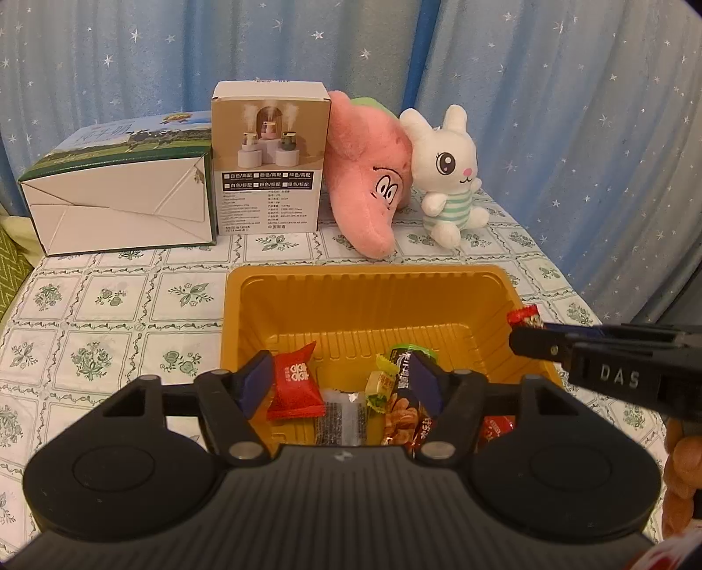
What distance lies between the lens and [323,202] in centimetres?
45.4

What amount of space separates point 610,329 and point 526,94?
0.616 m

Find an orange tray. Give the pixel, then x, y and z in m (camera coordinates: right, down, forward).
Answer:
(364, 274), at (0.019, -0.002, 0.280)

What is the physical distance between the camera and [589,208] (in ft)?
2.135

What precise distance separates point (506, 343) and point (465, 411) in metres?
0.245

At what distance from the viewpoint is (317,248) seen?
405mm

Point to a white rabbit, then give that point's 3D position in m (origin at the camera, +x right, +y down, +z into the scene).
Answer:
[448, 176], at (0.132, -0.128, 0.384)

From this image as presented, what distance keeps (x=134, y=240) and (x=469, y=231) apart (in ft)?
1.576

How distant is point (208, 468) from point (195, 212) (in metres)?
0.346

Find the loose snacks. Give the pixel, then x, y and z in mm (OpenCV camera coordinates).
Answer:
(294, 388), at (-36, 83, 234)

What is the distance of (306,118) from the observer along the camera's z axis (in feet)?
1.067

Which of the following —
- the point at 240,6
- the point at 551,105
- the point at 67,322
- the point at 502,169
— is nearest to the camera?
the point at 67,322

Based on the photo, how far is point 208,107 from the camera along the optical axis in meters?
0.590

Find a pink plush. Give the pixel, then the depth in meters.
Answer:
(369, 176), 0.397 meters

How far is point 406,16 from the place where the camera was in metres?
0.398

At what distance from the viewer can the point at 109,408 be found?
67 millimetres

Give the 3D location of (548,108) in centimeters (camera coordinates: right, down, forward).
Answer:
(44.9, -36.8, 54.0)

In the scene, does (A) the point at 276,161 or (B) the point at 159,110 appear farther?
(B) the point at 159,110

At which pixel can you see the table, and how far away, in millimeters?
(132, 307), 294 millimeters

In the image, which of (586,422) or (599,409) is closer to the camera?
(586,422)

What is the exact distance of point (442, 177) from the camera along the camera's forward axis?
385 mm

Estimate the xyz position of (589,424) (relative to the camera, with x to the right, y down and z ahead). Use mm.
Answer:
(60, 36, 56)
